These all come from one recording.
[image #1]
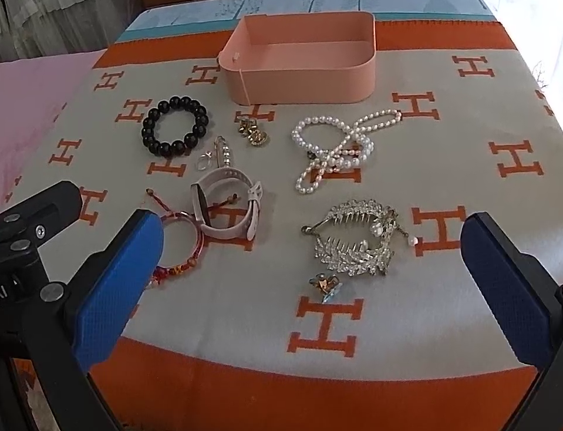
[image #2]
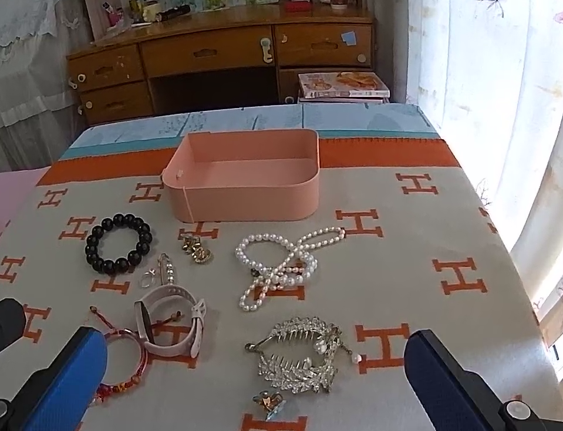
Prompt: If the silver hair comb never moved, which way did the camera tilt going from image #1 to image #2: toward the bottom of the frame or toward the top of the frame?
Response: Toward the top of the frame.

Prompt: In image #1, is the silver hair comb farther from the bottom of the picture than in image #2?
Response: Yes.

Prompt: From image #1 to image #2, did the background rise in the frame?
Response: No.

